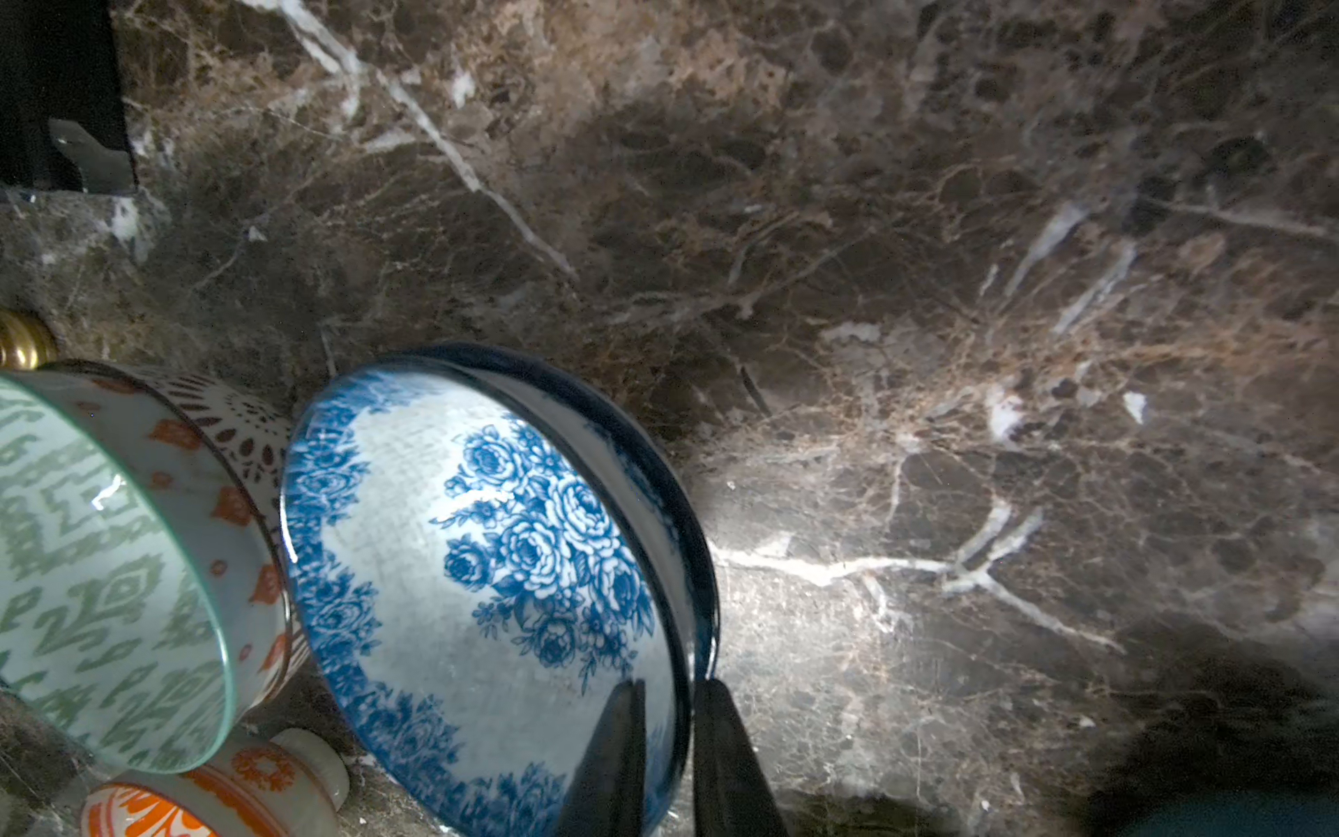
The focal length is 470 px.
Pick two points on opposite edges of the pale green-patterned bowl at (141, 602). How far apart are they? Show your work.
Actual size: about 11.4 cm
Edge pixels: (143, 390), (143, 770)
Size in the image = 770 - 390 = 380 px
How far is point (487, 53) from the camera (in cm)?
13.9
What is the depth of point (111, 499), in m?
0.158
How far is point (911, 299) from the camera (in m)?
0.130
